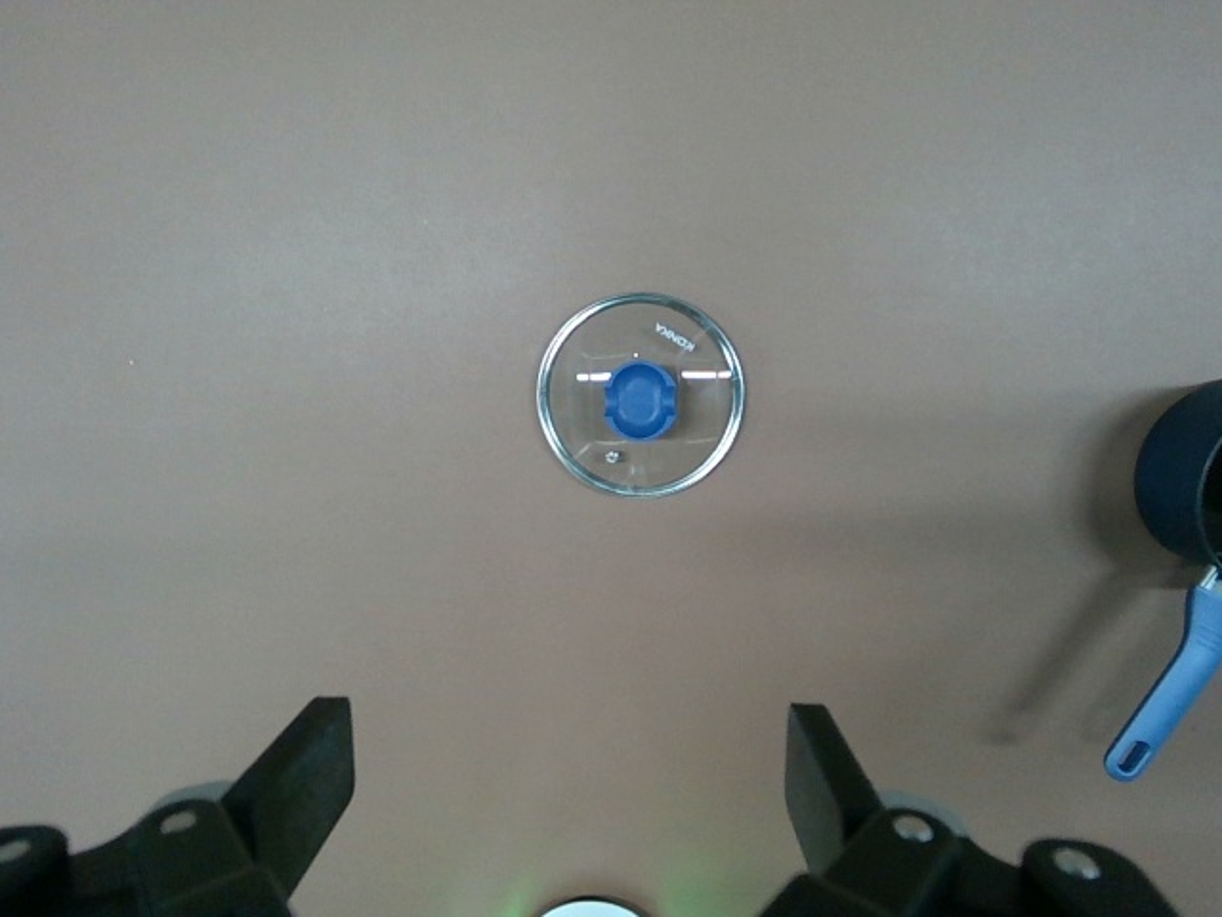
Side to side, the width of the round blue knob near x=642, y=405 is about 55 millimetres.
